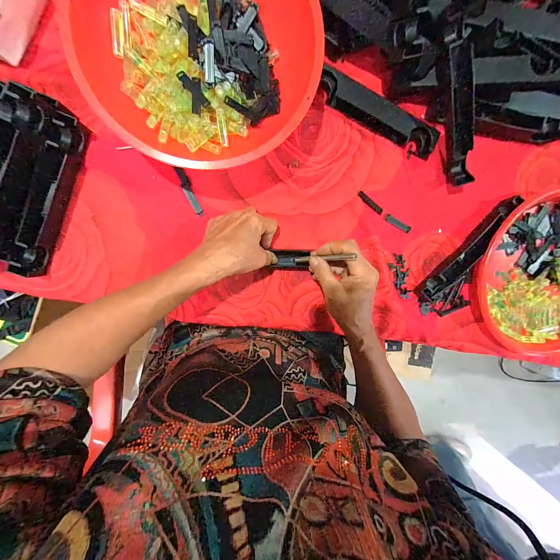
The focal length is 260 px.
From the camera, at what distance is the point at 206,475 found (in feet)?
0.539

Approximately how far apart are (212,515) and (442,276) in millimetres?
401

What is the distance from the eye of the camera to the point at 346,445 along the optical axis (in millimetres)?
220

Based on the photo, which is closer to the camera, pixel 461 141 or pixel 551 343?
pixel 461 141

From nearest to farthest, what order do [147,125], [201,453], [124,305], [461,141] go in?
[201,453]
[124,305]
[147,125]
[461,141]

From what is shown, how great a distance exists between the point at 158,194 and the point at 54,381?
0.237 metres

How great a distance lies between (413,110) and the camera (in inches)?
14.23

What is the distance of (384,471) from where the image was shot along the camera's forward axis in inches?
8.76

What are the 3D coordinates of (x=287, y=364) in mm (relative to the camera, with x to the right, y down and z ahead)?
(9, 106, 316)

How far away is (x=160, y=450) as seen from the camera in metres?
0.164

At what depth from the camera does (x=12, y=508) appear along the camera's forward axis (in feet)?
0.433

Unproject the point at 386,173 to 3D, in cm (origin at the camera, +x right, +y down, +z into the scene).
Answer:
(15.3, -15.4, 37.8)

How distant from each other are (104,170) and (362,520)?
1.442ft

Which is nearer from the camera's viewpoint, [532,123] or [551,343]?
[532,123]

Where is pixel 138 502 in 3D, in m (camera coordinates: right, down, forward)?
(-0.081, 0.127, 0.142)

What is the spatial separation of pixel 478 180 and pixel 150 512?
1.771ft

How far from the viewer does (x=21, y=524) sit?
0.129 metres

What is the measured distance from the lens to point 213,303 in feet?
1.208

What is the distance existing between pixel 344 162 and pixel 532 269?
34.6cm

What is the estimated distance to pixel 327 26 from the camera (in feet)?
1.092

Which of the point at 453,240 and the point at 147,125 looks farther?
the point at 453,240

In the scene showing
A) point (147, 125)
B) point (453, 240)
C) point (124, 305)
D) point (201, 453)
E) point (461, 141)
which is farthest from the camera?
point (453, 240)

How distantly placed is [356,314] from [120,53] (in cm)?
39.9
